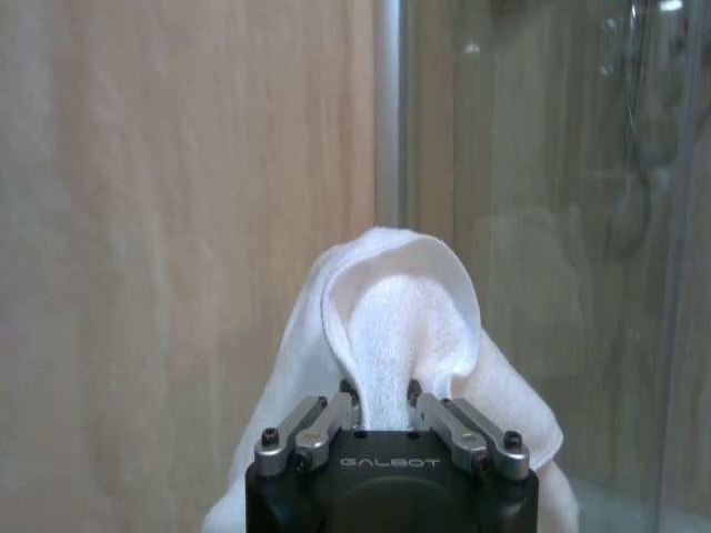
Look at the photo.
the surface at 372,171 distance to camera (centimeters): 48.6
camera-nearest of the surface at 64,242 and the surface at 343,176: surface at 64,242
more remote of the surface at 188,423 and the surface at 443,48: surface at 443,48
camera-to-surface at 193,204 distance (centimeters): 27.8
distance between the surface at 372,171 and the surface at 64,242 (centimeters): 34.5
